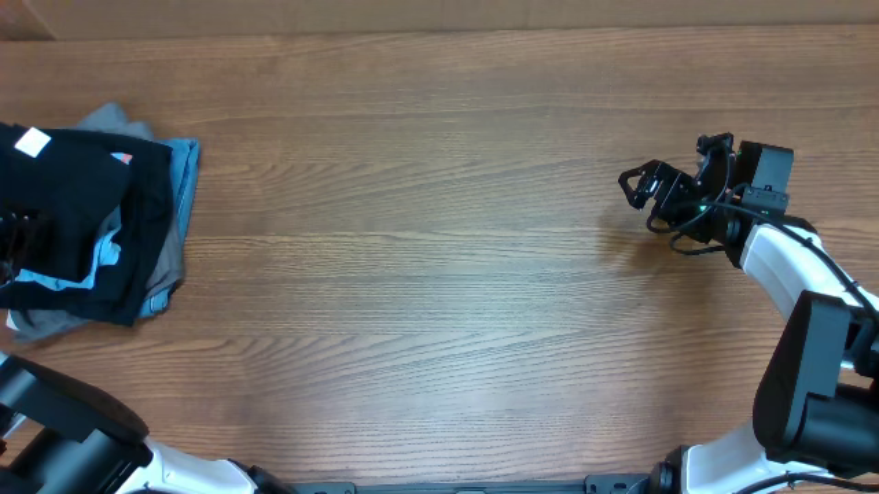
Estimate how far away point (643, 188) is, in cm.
81.3
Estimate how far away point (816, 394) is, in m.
0.457
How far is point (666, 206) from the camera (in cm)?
80.8
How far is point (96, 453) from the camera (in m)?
0.458
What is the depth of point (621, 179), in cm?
88.2
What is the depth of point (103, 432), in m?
0.460
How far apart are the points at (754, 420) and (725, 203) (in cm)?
32.3
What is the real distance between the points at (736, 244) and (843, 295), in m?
0.181
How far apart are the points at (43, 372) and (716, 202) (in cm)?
71.7
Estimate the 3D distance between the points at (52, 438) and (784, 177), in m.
0.740
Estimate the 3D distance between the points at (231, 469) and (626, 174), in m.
0.624
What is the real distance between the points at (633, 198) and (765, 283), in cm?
24.8
